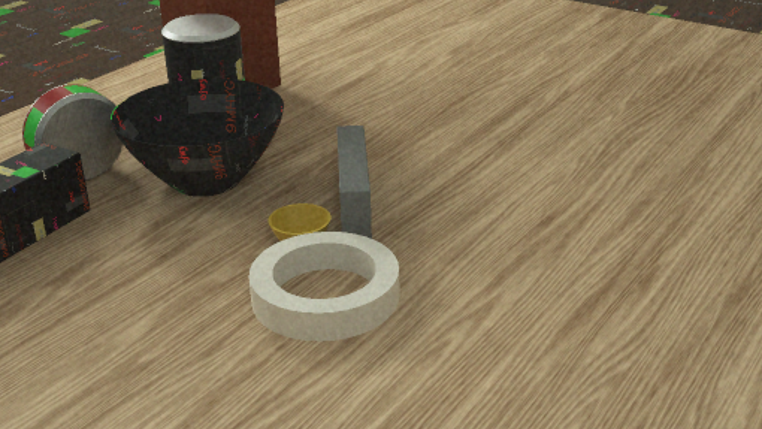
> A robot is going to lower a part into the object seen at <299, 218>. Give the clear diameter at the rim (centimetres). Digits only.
5
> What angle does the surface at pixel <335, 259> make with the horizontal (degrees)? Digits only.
90
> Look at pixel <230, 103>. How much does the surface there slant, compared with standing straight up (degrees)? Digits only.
28
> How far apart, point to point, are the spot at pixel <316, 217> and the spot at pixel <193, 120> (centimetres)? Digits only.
19
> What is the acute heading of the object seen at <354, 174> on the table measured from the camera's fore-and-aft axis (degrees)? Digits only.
3
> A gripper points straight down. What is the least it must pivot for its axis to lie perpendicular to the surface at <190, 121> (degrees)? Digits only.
56
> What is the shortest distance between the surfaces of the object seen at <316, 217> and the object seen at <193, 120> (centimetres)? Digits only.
6
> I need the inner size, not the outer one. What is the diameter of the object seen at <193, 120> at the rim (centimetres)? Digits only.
15
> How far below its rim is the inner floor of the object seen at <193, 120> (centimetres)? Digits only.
7
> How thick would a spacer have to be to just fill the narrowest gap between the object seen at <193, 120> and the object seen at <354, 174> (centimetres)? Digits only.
5
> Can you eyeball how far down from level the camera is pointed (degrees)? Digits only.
30
